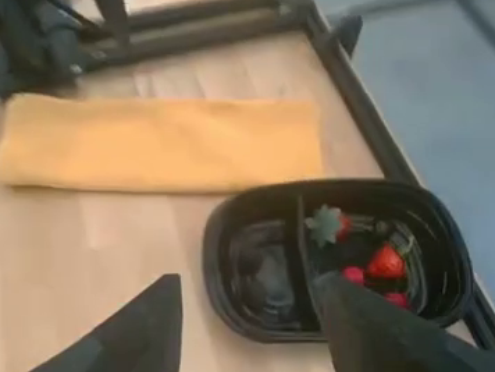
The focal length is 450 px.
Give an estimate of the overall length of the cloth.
350 mm

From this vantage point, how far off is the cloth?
496 mm

